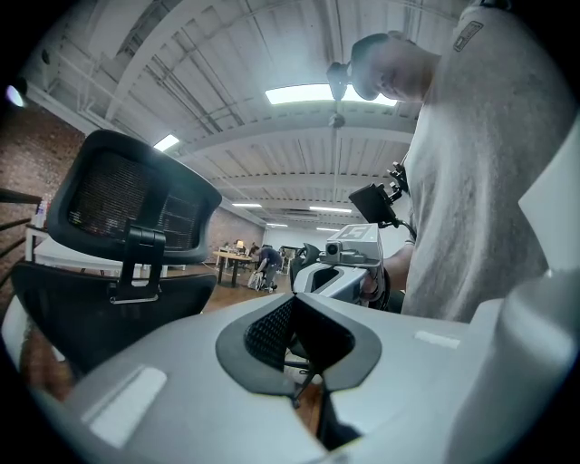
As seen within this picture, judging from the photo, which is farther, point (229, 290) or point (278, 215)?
point (278, 215)

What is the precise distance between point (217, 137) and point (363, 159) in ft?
9.450

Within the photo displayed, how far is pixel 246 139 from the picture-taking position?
1926 mm

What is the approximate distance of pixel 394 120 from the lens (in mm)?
1227

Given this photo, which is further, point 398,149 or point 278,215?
point 278,215

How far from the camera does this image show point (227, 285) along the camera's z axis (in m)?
3.050

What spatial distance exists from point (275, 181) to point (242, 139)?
63.82 inches

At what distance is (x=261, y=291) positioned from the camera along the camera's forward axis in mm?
3217

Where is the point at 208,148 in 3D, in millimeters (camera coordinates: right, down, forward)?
(-1561, -1553, 2146)

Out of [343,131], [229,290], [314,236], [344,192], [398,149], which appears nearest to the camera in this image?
[343,131]

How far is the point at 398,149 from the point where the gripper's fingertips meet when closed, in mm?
2977

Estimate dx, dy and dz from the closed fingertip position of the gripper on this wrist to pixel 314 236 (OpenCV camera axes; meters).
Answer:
(0.863, 0.176, 4.874)

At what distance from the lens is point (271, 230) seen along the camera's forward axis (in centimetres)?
530.9

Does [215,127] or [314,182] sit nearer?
[215,127]

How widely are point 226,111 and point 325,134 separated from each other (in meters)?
1.619

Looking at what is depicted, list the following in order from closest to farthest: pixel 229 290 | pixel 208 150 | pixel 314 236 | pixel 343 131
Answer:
pixel 343 131
pixel 208 150
pixel 229 290
pixel 314 236

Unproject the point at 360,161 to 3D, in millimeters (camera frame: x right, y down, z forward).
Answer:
(1412, -1398, 2470)

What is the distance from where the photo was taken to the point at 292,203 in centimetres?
493.9

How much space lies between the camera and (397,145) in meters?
1.780

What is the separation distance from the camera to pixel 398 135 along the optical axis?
126.0 centimetres

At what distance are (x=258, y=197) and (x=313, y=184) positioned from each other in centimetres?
269.6

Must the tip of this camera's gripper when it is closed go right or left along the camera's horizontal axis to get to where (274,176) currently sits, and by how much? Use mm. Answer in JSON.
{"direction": "left", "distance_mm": 466}

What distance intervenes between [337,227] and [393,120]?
3.811 meters

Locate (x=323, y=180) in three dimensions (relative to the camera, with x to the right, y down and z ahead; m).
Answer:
(0.788, -1.185, 3.150)

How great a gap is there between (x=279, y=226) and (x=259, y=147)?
3118 millimetres

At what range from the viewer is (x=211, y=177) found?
13.023 ft

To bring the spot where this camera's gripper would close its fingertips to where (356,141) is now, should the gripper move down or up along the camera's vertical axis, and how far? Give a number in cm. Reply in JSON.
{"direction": "up", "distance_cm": 157.3}
